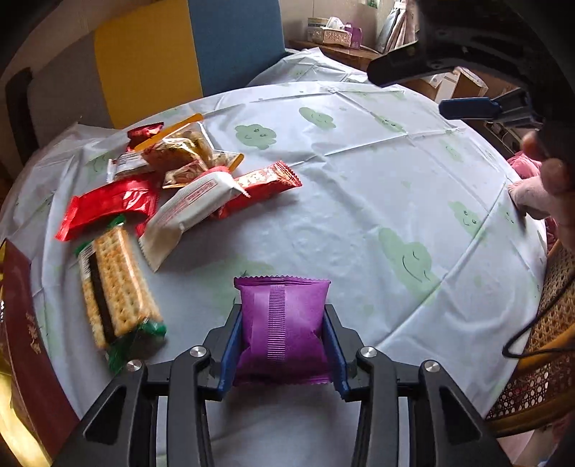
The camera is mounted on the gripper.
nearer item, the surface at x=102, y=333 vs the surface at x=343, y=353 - the surface at x=343, y=353
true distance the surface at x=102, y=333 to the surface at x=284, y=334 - 11 cm
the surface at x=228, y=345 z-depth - 8 cm
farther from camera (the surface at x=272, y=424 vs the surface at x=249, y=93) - the surface at x=249, y=93
